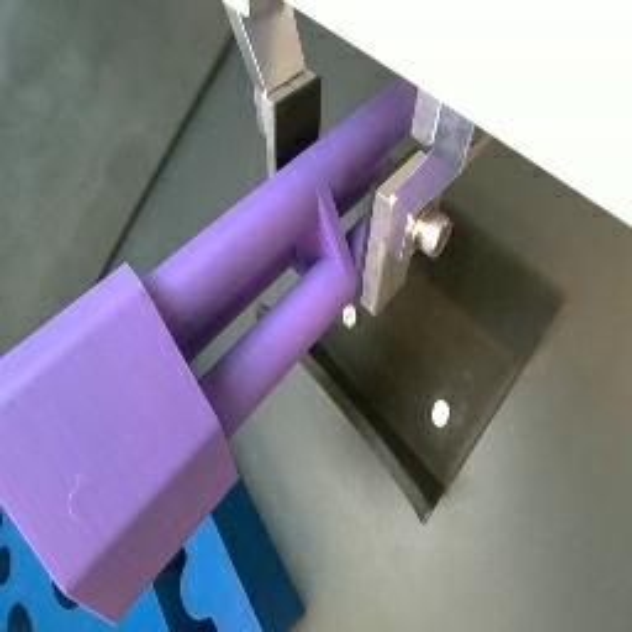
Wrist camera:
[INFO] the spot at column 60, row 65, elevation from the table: 8.2 cm
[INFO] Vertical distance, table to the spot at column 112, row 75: 5.6 cm
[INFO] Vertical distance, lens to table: 26.0 cm
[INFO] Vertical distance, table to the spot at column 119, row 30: 6.3 cm
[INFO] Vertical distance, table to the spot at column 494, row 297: 2.3 cm
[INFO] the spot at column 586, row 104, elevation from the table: 19.6 cm
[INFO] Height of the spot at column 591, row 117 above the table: 19.5 cm
